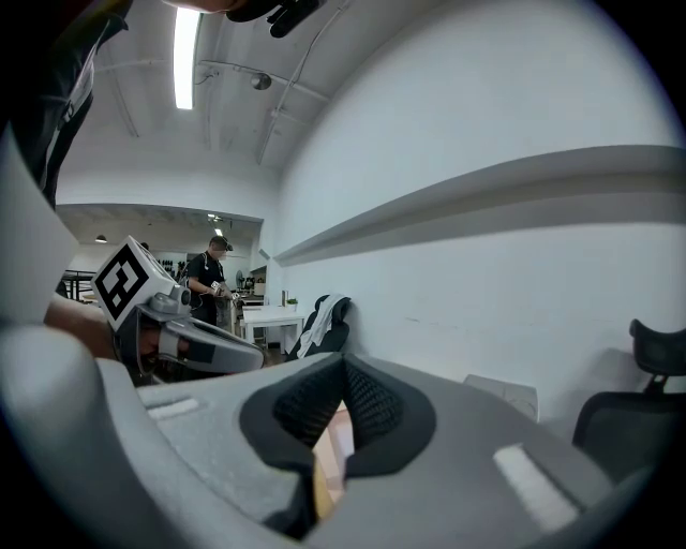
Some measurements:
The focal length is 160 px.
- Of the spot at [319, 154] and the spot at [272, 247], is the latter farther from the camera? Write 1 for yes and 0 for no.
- 1
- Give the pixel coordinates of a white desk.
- [267, 317]
